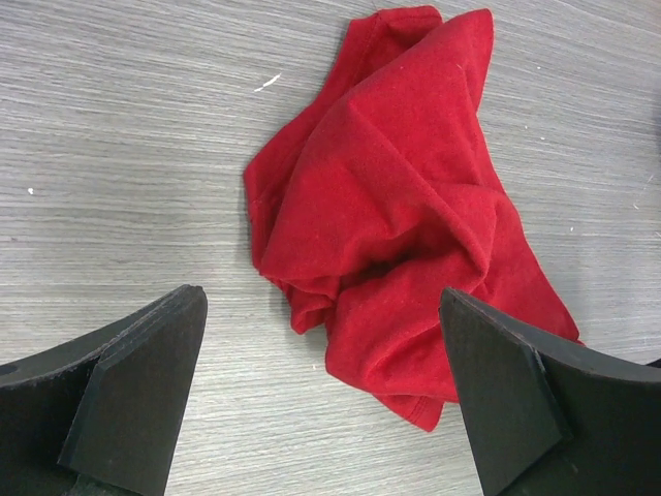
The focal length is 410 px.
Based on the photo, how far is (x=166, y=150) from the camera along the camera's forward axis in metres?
0.26

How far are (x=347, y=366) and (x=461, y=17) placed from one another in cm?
23.9

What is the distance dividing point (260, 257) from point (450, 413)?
20.7 cm

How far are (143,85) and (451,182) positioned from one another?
0.675 ft

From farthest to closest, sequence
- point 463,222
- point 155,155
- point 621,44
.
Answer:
point 621,44 → point 155,155 → point 463,222

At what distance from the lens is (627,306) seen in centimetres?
41.5

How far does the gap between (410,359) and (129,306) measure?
0.583 ft

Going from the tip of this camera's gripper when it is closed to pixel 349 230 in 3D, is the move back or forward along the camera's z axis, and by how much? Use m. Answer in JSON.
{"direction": "forward", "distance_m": 0.097}

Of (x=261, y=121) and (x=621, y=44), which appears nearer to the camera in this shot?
(x=261, y=121)

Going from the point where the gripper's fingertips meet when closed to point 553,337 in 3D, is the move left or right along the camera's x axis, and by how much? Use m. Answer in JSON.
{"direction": "right", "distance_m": 0.057}

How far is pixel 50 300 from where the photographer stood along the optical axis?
9.21 inches

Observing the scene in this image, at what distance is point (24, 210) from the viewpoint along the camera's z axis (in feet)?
0.75

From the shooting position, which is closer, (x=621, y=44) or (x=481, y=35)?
(x=481, y=35)

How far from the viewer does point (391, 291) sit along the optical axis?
0.24m

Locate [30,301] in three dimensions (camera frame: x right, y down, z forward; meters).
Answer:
(-0.173, 0.029, 0.231)

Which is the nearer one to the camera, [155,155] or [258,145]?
[155,155]

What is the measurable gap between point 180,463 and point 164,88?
24.1 centimetres

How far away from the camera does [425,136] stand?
260 mm

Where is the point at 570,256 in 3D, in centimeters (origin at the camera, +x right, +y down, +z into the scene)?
(22.8, 0.6, 38.4)

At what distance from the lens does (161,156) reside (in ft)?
0.84

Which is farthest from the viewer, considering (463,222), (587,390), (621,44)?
(621,44)

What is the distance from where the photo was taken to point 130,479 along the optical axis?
9.4cm

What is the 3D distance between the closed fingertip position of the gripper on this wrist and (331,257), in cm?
9.9

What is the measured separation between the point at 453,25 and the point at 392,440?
303 millimetres

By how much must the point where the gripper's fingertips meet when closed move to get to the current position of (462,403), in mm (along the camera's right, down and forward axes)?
(45, 31, -20)

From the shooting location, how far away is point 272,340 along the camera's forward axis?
282 millimetres

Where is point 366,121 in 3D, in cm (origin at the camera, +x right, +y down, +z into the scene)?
(2.0, -7.6, 24.0)
